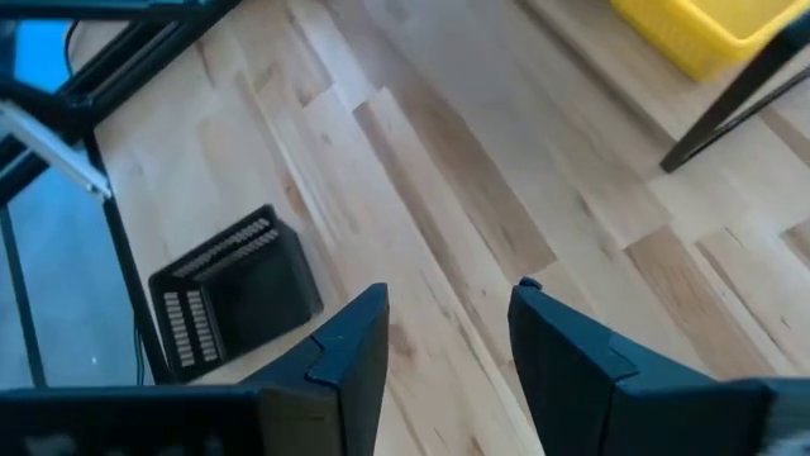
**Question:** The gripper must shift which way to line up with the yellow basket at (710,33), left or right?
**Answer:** The yellow basket at (710,33)? right.

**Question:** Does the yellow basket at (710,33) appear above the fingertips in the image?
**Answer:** Yes.

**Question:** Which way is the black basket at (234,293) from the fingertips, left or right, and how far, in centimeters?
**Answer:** Looks like 20.0 centimeters left.

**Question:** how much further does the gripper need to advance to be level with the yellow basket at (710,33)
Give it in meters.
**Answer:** 0.174 meters in the pointing direction.

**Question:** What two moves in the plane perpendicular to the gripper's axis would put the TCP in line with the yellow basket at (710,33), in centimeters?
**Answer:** Shift 16.7 centimeters right and 8.0 centimeters up.

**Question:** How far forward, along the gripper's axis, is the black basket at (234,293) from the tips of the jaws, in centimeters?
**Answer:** I'd say 28.2 centimeters.

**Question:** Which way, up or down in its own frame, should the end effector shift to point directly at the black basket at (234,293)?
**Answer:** You'd move down.

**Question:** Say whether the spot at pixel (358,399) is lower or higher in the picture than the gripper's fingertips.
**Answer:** In the picture, the spot at pixel (358,399) appears lower than the gripper's fingertips.

